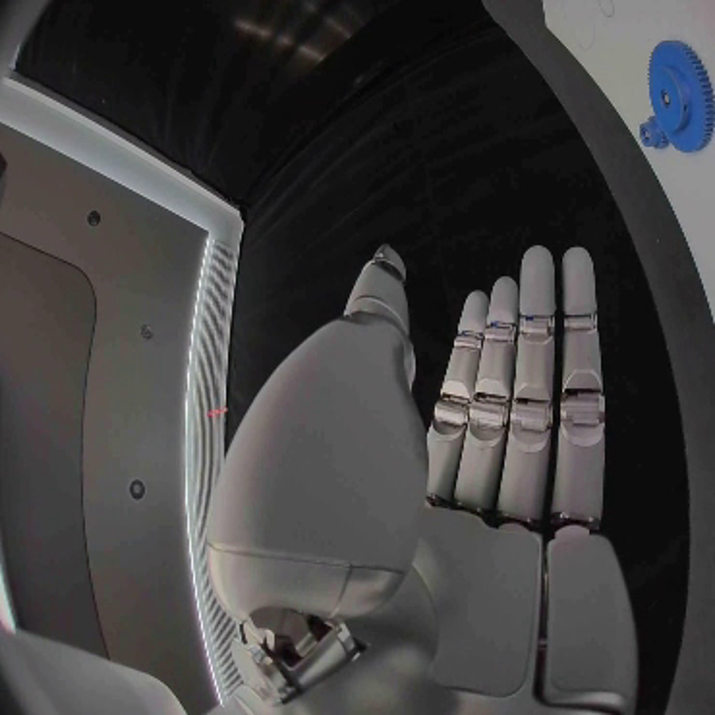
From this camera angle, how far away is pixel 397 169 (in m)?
0.709

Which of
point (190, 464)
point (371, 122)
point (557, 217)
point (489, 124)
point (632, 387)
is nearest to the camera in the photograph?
point (632, 387)

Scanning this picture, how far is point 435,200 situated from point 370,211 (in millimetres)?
226

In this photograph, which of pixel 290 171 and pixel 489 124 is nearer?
pixel 489 124

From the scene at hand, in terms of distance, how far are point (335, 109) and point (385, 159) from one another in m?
0.523

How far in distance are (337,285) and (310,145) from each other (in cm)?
72.1

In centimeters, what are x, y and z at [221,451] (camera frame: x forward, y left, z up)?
(123.1, 71.2, -38.2)

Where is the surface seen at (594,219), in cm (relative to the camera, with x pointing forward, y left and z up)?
(34.3, -45.9, 22.4)

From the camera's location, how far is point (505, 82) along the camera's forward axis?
1.628ft

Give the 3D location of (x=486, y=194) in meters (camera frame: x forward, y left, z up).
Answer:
(0.512, -0.293, 0.312)

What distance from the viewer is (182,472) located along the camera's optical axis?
3.753 ft

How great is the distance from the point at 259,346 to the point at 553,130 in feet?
3.841

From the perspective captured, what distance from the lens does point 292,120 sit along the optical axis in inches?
41.51

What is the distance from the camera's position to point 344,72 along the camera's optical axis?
0.868 metres

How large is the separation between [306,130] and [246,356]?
0.925 metres

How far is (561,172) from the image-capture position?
391 mm

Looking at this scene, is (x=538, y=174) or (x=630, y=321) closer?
(x=630, y=321)

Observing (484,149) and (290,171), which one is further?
(290,171)

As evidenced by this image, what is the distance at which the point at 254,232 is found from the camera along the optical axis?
52.22 inches

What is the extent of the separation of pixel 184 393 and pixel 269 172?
1.048 metres

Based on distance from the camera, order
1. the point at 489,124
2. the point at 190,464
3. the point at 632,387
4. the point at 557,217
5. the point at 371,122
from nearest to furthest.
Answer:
the point at 632,387 → the point at 557,217 → the point at 489,124 → the point at 371,122 → the point at 190,464

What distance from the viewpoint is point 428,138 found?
0.649 meters

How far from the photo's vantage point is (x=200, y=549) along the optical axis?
1.086 metres
